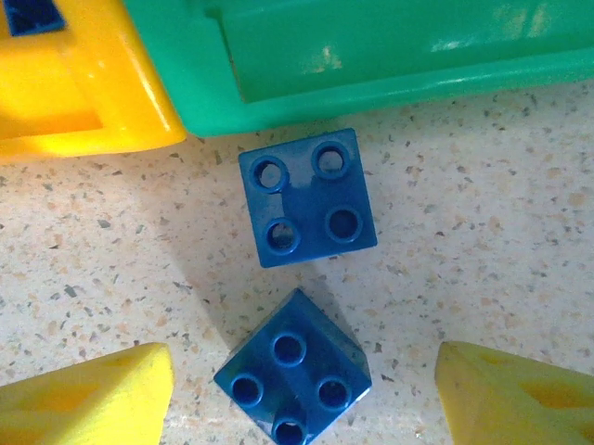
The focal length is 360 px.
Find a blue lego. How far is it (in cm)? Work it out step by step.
Pixel: (303, 184)
Edges: (295, 141), (319, 256)
Span in the image = √((319 - 295)² + (256 - 141)²) = 117 px
Real span ≈ 3.0 cm
Distance from the camera = focal length × real span / span in the image = 360 × 3.0 / 117 = 9.2 cm
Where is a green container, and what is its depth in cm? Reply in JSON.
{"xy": [244, 65], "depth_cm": 7.4}
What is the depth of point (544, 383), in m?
0.07
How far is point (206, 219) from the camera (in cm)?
11.8
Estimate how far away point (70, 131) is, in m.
0.08
